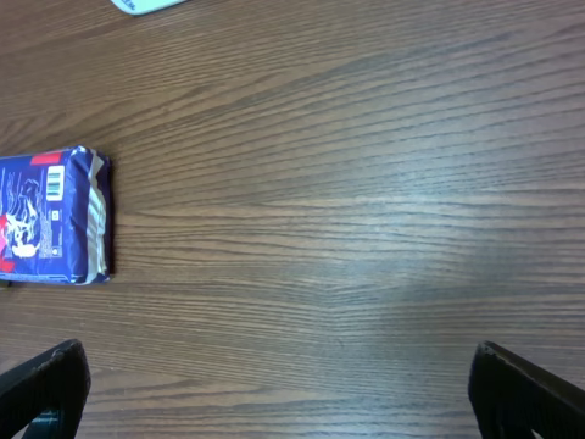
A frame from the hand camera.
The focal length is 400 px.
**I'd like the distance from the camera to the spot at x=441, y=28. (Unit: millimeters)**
323 millimeters.

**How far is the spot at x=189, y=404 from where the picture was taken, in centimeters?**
37.1 centimeters.

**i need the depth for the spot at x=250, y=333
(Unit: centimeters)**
35.6 centimeters.

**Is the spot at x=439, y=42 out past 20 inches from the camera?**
No.

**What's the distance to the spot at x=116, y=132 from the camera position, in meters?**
0.417 meters.

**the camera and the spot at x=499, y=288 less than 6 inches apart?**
No.

